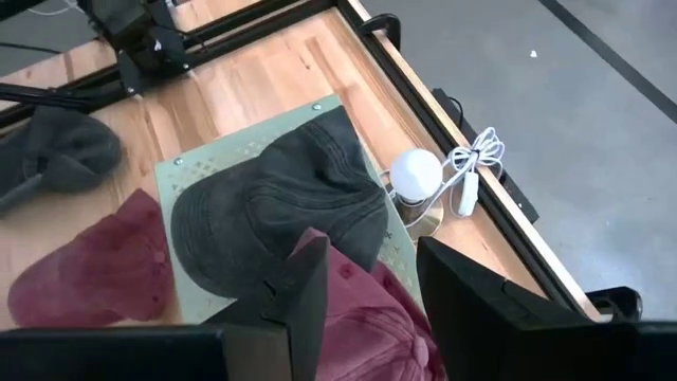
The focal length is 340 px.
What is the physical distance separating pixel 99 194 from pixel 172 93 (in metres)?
0.215

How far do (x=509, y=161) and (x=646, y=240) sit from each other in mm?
540

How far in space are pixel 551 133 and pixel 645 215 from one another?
0.445m

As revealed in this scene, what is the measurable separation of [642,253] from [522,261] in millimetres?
1115

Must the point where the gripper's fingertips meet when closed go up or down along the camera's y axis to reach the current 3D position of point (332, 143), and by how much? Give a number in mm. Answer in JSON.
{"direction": "up", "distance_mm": 64}

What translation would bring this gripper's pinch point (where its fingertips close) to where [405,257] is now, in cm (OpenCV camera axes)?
(4.7, 4.5, 21.8)

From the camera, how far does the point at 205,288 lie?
309mm

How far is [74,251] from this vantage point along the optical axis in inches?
18.45

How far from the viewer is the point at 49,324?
45.4cm

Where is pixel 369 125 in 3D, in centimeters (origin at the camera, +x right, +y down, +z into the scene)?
(4.0, -10.7, 56.6)

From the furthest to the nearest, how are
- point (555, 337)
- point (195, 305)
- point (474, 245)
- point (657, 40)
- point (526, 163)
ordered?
point (657, 40) > point (526, 163) > point (474, 245) > point (195, 305) > point (555, 337)

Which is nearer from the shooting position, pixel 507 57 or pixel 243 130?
pixel 243 130

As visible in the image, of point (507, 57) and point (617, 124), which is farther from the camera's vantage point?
point (507, 57)

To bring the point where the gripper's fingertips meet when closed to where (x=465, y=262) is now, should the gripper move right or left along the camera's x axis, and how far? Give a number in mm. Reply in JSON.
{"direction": "right", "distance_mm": 19}

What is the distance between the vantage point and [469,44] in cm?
165.4

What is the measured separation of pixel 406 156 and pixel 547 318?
0.335 meters

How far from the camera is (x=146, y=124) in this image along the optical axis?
0.608m

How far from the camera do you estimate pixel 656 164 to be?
4.369 feet

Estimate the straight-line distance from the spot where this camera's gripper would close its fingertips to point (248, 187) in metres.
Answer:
0.217

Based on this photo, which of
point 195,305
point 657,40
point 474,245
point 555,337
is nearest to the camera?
point 555,337

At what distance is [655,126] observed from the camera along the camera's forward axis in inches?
54.93

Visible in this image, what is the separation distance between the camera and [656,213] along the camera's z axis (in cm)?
125.7

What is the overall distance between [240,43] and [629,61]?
1.748 m

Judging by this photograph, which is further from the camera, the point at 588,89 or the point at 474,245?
the point at 588,89

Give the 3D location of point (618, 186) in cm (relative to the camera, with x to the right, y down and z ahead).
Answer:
(105.0, -1.4, 130.8)

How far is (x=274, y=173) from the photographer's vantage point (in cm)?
30.9

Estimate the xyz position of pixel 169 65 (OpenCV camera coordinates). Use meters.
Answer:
(-0.320, -0.228, 0.621)
